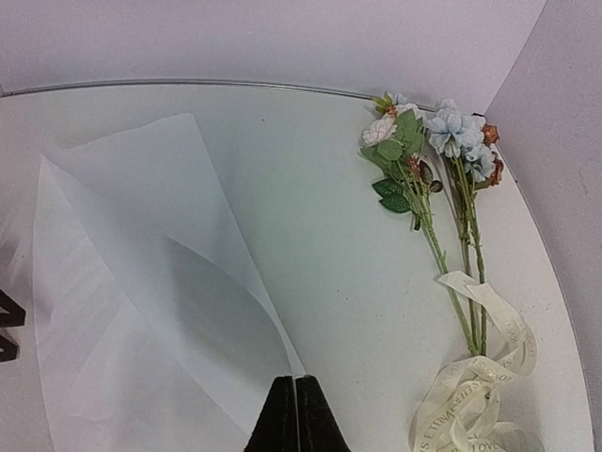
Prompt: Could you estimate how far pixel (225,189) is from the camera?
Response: 401 millimetres

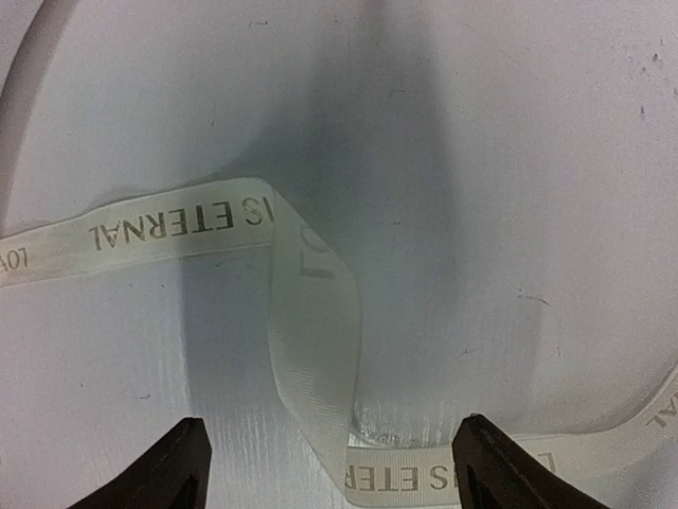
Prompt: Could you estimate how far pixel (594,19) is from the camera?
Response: 102 millimetres

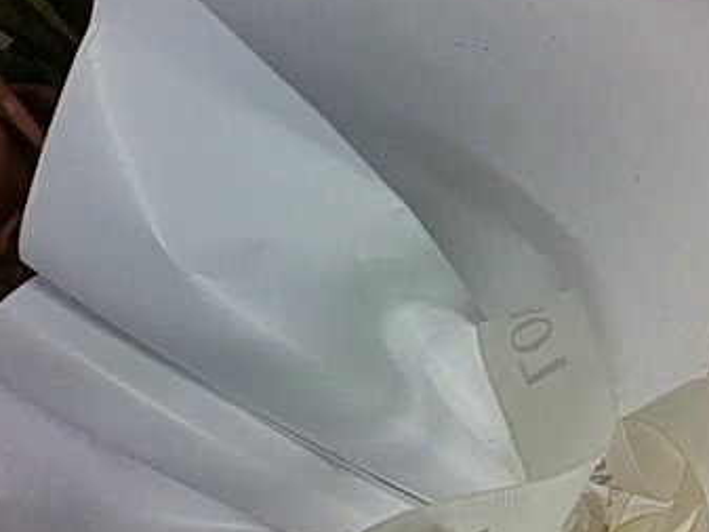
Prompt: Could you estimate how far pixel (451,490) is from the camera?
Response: 153 millimetres

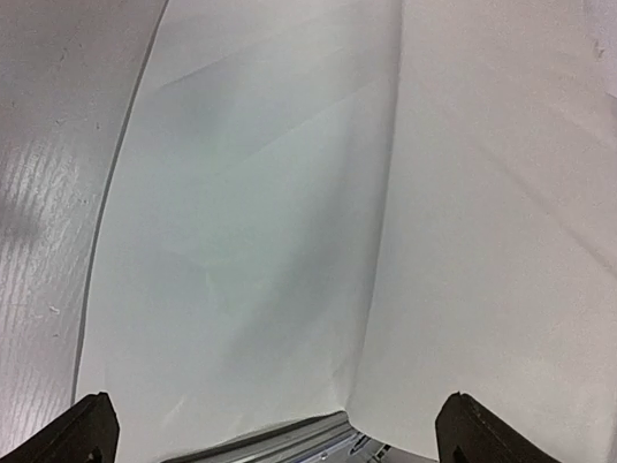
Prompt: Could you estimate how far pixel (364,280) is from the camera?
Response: 298 millimetres

